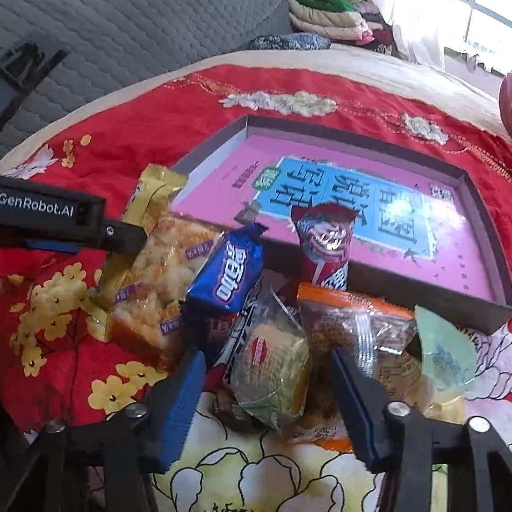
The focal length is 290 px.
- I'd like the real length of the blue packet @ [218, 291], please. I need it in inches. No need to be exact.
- 3 in, roughly.
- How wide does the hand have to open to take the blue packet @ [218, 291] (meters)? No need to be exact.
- roughly 0.03 m
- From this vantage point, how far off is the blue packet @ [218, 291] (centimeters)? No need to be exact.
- It's about 13 cm away.
